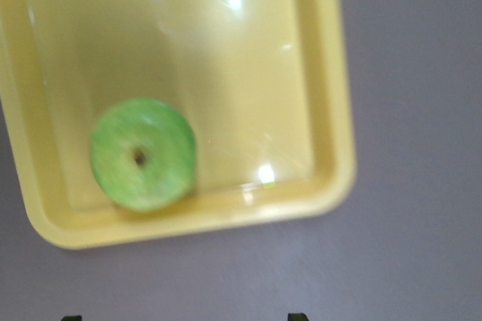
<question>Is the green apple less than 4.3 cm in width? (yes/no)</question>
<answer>no</answer>
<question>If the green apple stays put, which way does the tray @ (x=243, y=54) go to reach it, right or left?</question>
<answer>left</answer>
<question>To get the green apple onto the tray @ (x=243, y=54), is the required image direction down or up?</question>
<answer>up</answer>
